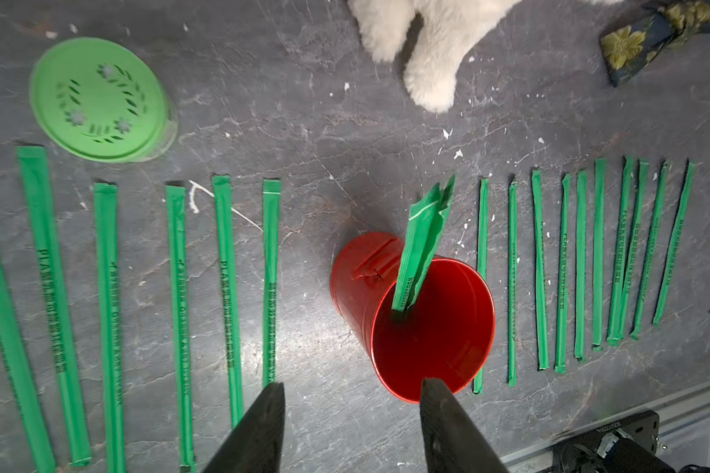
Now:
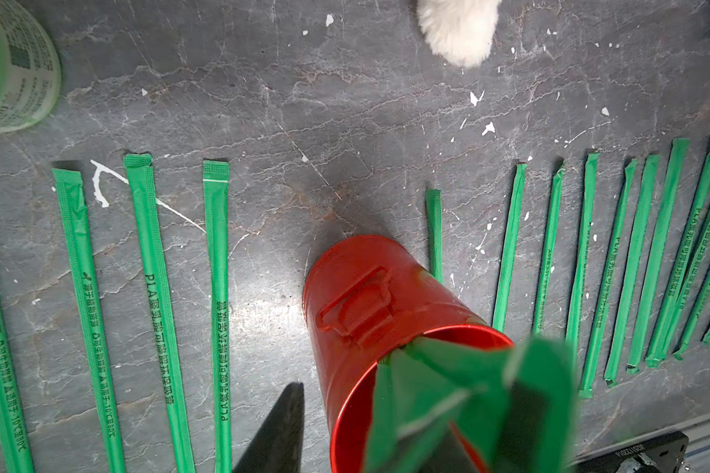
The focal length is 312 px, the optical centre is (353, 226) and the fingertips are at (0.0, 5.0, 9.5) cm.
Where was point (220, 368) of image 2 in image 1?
[269, 337]
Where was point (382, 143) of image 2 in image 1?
[384, 165]
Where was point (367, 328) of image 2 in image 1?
[388, 267]
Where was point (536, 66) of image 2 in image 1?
[487, 111]
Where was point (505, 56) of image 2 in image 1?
[465, 105]
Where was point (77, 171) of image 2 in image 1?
[182, 187]
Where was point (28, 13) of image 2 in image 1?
[164, 88]
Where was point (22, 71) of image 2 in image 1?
[169, 123]
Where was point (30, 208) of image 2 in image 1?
[147, 214]
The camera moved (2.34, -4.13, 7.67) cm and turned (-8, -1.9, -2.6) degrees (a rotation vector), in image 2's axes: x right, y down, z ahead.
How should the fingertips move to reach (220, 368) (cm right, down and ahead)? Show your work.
In image 1: (269, 337)
Lens distortion: small
Corrected for the turn = (269, 337) rotated by (8, 1.9, 2.6) degrees = (279, 286)
Parallax in y = 286 - 368 = -82 px
Pixels from centre = 286 - 226 = 60 px
Depth = (focal length * move down - pixels from centre * move ahead) / parallax = (312 * (-4.13) - 60 * 7.67) / (-82) = (-1288.56 - 460.2) / (-82) = -1748.76 / (-82) = 21.3 cm
Right of the camera ~ -9.1 cm
Down from the camera ~ 9.1 cm
From the fingertips = (right, down, depth) - fingertips = (-9.1, 9.1, 21.3) - (0.0, 5.0, 9.5) = (-9.1, 4.1, 11.8) cm
Would the fingertips close on that exact spot? no
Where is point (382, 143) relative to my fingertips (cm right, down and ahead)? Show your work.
In image 1: (384, 165)
Lens distortion: small
Corrected for the turn = (384, 165) rotated by (8, 1.9, 2.6) degrees = (400, 120)
Parallax in y = 120 - 143 = -23 px
Pixels from centre = 120 - 226 = -106 px
Depth = (focal length * move down - pixels from centre * move ahead) / parallax = (312 * (-4.13) - (-106) * 7.67) / (-23) = (-1288.56 - (-813.02)) / (-23) = -475.54 / (-23) = 20.7 cm
Right of the camera ~ 1.9 cm
Down from the camera ~ -5.2 cm
From the fingertips = (right, down, depth) - fingertips = (1.9, -5.2, 20.7) - (0.0, 5.0, 9.5) = (1.9, -10.2, 11.2) cm
Would the fingertips close on that exact spot? no
